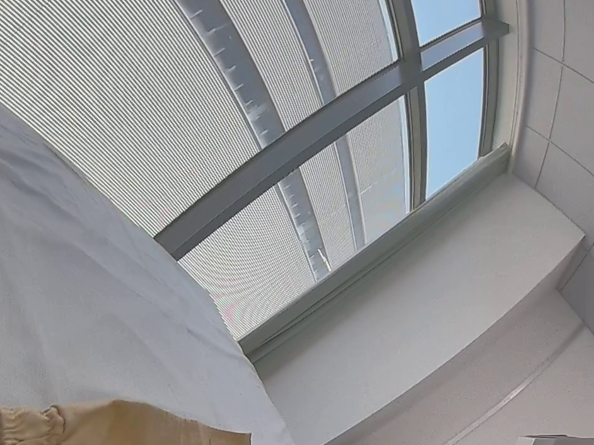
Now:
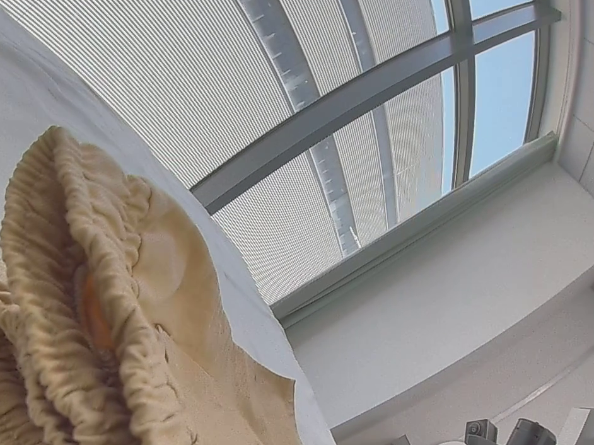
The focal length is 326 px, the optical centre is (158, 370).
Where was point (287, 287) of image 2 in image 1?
[263, 312]
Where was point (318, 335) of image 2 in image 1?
[296, 359]
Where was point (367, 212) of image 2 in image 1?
[336, 234]
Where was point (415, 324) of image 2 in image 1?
[388, 341]
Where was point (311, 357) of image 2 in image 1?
[289, 382]
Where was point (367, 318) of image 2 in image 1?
[341, 338]
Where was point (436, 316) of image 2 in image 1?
[409, 331]
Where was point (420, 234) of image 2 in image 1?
[389, 254]
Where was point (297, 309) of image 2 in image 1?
[274, 336]
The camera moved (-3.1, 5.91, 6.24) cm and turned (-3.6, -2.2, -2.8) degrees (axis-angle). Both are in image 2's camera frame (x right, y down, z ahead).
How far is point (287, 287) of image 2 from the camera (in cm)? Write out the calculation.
Same point in image 1: (263, 312)
Lens distortion: too large to triangulate
Depth by eye: about 192.4 cm
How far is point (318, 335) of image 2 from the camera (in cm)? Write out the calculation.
Same point in image 1: (296, 359)
Lens distortion: too large to triangulate
Depth by eye: about 193.7 cm
